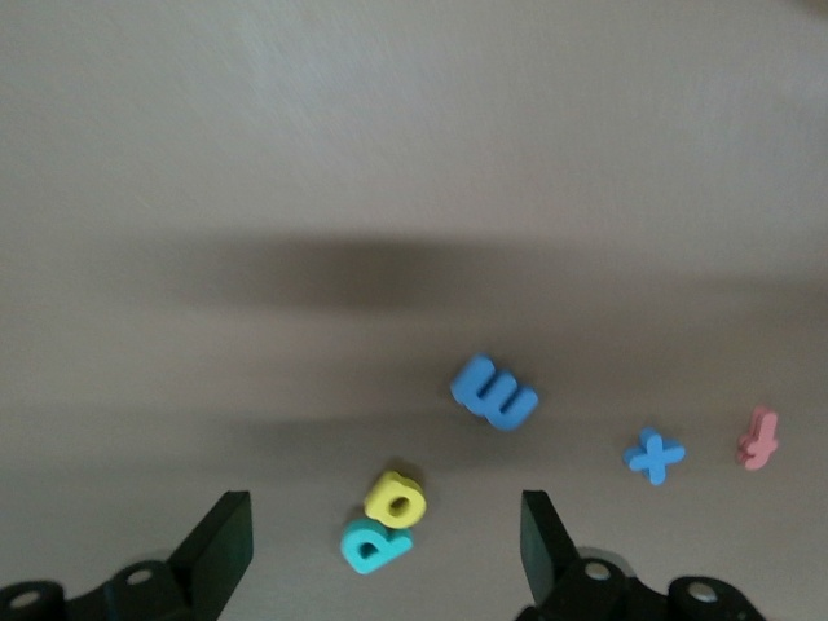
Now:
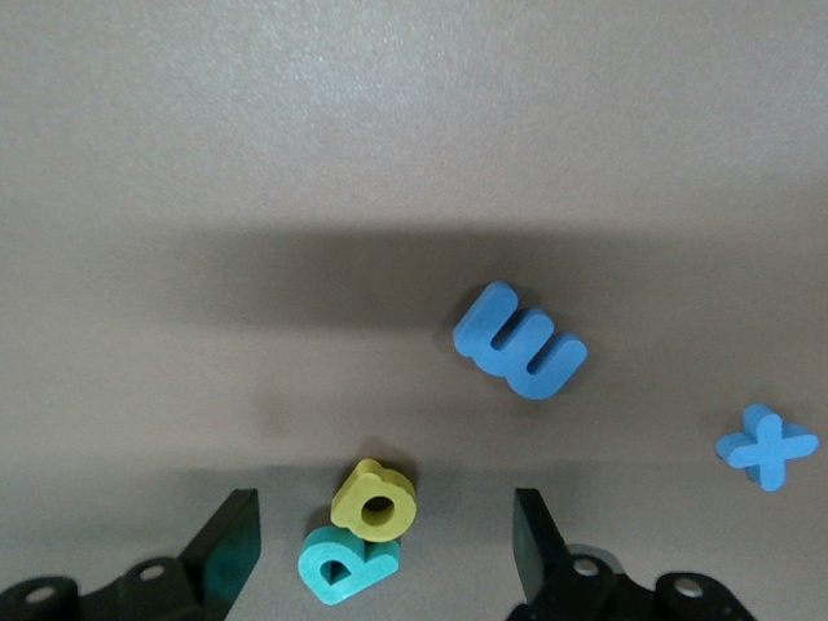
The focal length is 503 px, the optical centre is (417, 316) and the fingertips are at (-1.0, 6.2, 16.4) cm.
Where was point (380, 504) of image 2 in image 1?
[400, 502]
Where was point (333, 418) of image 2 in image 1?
[367, 443]
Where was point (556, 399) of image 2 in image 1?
[519, 429]
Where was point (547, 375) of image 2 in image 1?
[513, 414]
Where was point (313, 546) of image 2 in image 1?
[352, 532]
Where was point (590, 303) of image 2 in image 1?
[539, 367]
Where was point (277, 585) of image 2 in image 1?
[323, 561]
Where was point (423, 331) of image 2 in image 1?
[430, 385]
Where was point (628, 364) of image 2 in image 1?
[564, 405]
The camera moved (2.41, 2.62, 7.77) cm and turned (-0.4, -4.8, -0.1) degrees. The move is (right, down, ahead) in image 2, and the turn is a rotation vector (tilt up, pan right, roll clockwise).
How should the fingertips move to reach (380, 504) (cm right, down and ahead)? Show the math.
In image 1: (400, 502)
Lens distortion: small
Without the rotation = (400, 502) rotated by (0.4, 4.8, 0.1) degrees = (442, 498)
Shift in x = 442 - 380 = 62 px
Pixels from centre = 442 - 417 = 25 px
Depth = (focal length * move right - pixels from centre * move ahead) / shift = (503 * 2.41 - 25 * 7.77) / 62 = (1212.23 - 194.25) / 62 = 1017.98 / 62 = 16.4 cm
Right of the camera = (x - centre x) * depth / focal length = (380 - 417) * 16.4 / 503 = -1.2 cm
Down from the camera = (y - centre y) * depth / focal length = (504 - 316) * 16.4 / 503 = 6.1 cm
From the fingertips = (right, down, depth) - fingertips = (-1.2, 6.1, 16.4) - (-1.0, 6.2, 16.4) = (-0.2, -0.1, 0.0) cm
Between the fingers? yes
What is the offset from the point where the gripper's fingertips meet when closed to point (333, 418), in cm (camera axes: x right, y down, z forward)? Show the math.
In image 1: (367, 443)
Lens distortion: small
Without the rotation = (367, 443) rotated by (0.4, 4.8, 0.1) degrees = (409, 439)
Shift in x = 409 - 333 = 76 px
Pixels from centre = 409 - 417 = -8 px
Depth = (focal length * move right - pixels from centre * move ahead) / shift = (503 * 2.41 - (-8) * 7.77) / 76 = (1212.23 - (-62.16)) / 76 = 1274.39 / 76 = 16.8 cm
Right of the camera = (x - centre x) * depth / focal length = (333 - 417) * 16.8 / 503 = -2.8 cm
Down from the camera = (y - centre y) * depth / focal length = (418 - 316) * 16.8 / 503 = 3.4 cm
From the fingertips = (right, down, depth) - fingertips = (-2.8, 3.4, 16.8) - (-1.0, 6.2, 16.4) = (-1.8, -2.8, 0.4) cm
Between the fingers? no
